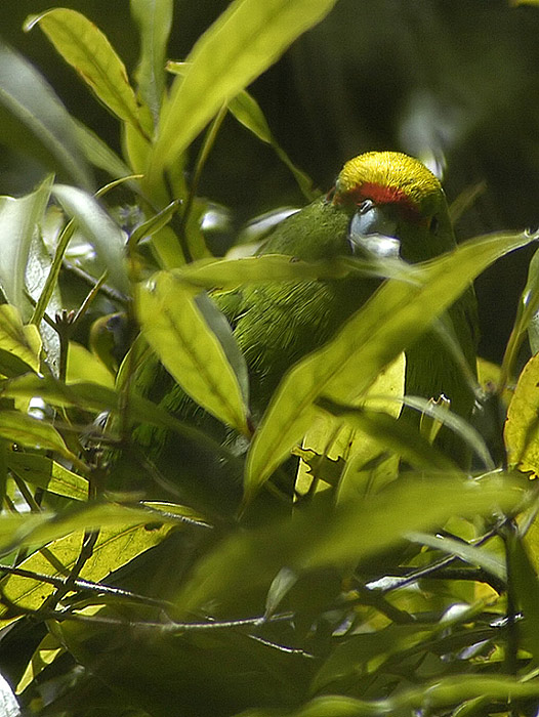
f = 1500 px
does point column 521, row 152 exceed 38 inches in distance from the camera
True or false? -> False
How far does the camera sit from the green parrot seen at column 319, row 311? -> 15 inches
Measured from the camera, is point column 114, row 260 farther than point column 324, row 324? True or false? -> False
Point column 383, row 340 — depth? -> 10 inches
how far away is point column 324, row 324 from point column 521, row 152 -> 6 inches
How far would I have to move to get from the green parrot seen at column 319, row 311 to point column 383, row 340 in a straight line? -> 5 inches
